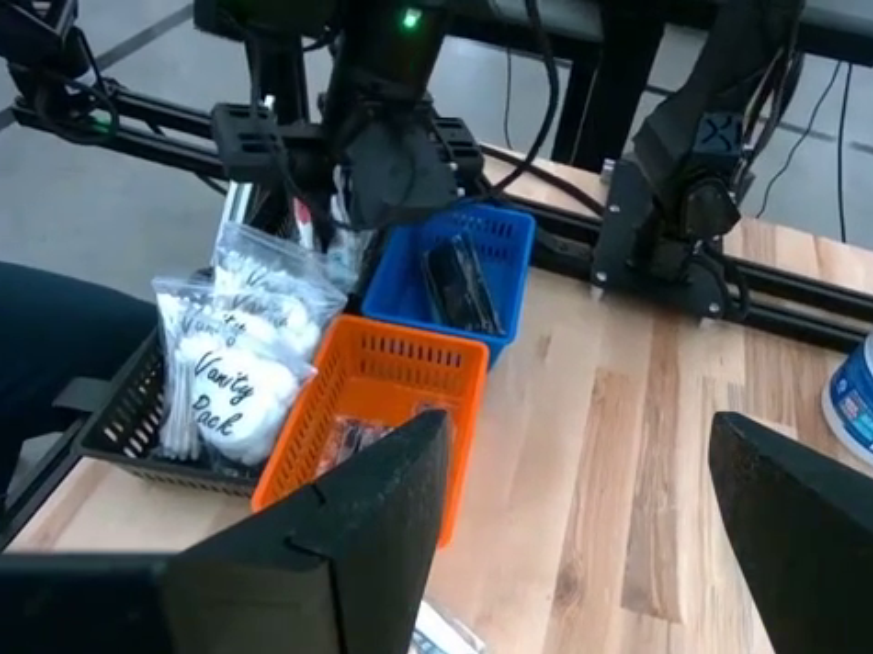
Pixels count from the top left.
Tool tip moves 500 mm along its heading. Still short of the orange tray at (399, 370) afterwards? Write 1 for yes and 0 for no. 0
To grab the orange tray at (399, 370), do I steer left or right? Left, as far as I can tell.
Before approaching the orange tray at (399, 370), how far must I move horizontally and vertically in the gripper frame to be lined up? It's 104 mm left and 128 mm down in the gripper's frame.
